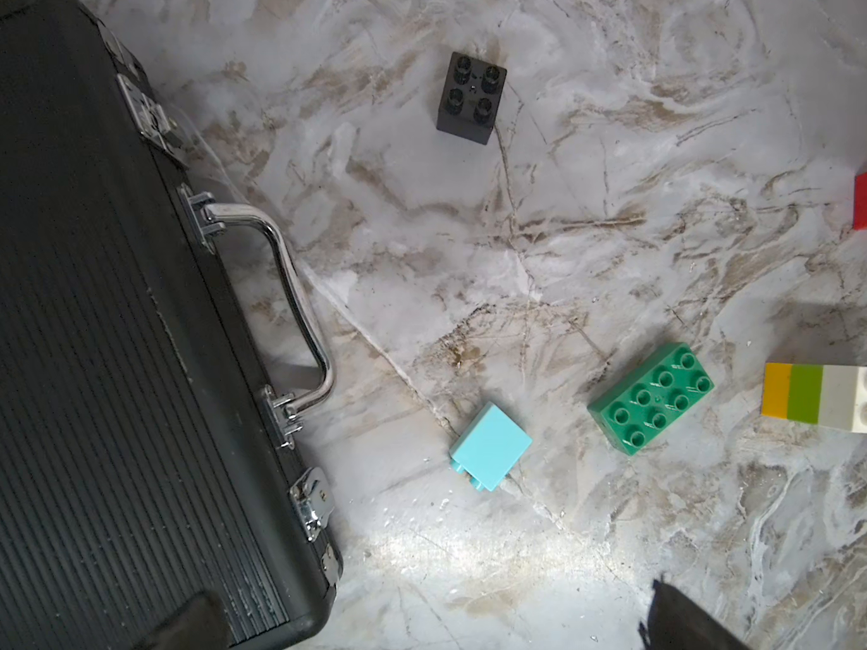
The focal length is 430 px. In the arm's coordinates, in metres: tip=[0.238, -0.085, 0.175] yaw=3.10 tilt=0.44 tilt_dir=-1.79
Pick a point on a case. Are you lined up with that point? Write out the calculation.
Case: pixel (33, 334)
Going straight down, the gripper lands at: (413, 446)
Gap right in the image ≈ -0.168 m
Gap up in the image ≈ 0.062 m
Image right, in the arm's axes = (cos(yaw), sin(yaw)) = (cos(3.10), sin(3.10)) = (-0.999, 0.042)
Image up, in the arm's axes = (-sin(yaw), cos(yaw)) = (-0.042, -0.999)
Move = gap right × image right + gap up × image up = -0.168 × (-0.999, 0.042) + 0.062 × (-0.042, -0.999) = (0.165, -0.069) m
Target = tip + move = (0.238, -0.085) + (0.165, -0.069) = (0.403, -0.154) m
Distance to move = √(0.165² + (-0.069)²) = 0.179 m
Lined up (within 0.02 m)? 0.179 ≥ 0.02, so no
